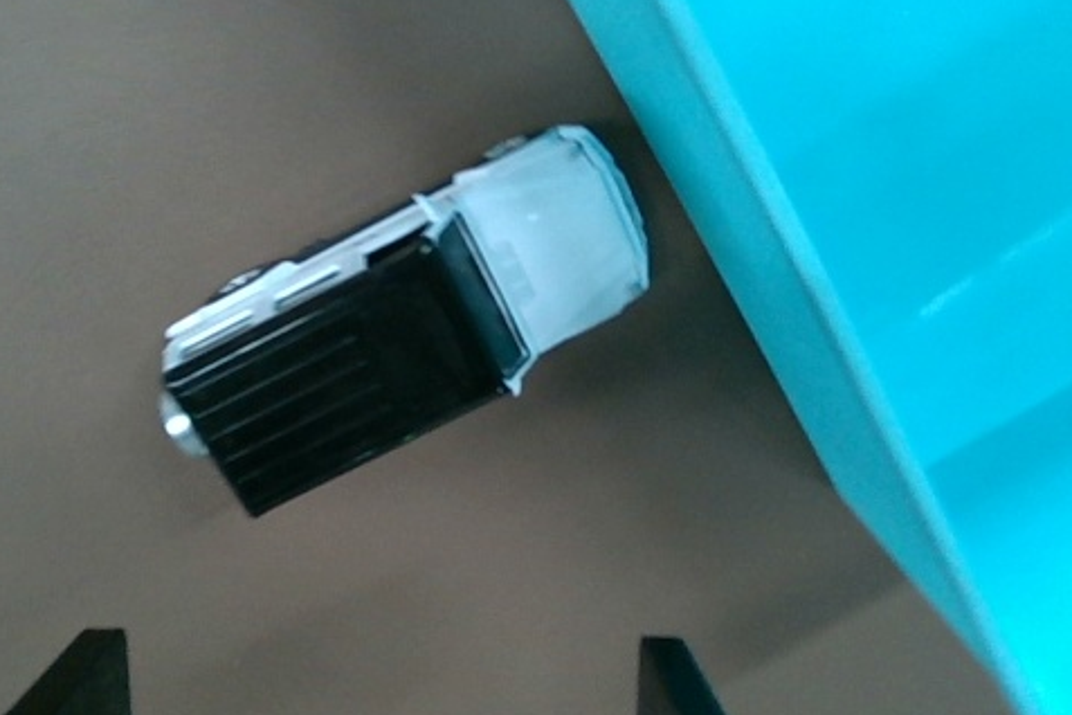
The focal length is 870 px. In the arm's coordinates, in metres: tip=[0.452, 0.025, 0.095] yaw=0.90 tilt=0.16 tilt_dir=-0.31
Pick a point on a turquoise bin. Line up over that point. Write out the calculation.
Turquoise bin: pixel (870, 12)
Spot straight below the gripper: (389, 447)
Gap right in the picture ~ 0.134 m
Gap up in the picture ~ 0.124 m
Picture right, in the arm's axes = (cos(yaw), sin(yaw)) = (cos(0.90), sin(0.90)) = (0.622, 0.783)
Picture up, in the arm's axes = (-sin(yaw), cos(yaw)) = (-0.783, 0.622)
Move = gap right * picture right + gap up * picture up = 0.134 * (0.622, 0.783) + 0.124 * (-0.783, 0.622) = (-0.014, 0.182) m
Goal = tip + move = (0.452, 0.025) + (-0.014, 0.182) = (0.438, 0.207) m
Length of the move = sqrt((-0.014)**2 + 0.182**2) = 0.183 m
Lined up to begin with (within 0.02 m)? 0.183 >= 0.02, so no
